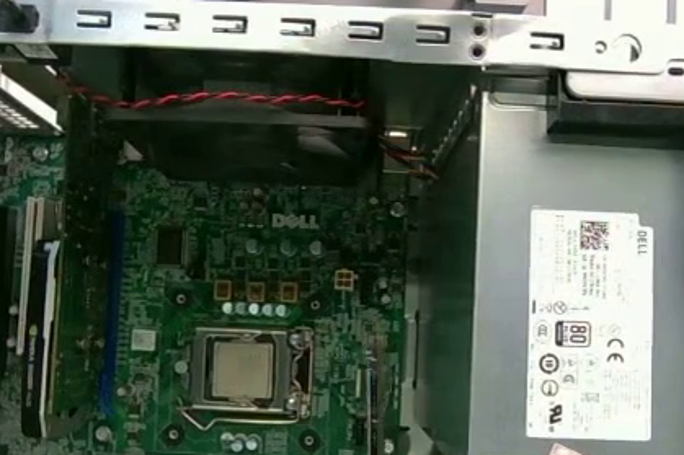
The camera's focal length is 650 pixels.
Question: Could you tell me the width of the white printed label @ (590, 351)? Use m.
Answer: 0.042 m.

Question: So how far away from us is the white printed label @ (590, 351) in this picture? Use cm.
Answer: 21.9 cm.

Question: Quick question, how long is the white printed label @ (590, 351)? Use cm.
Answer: 7.7 cm.

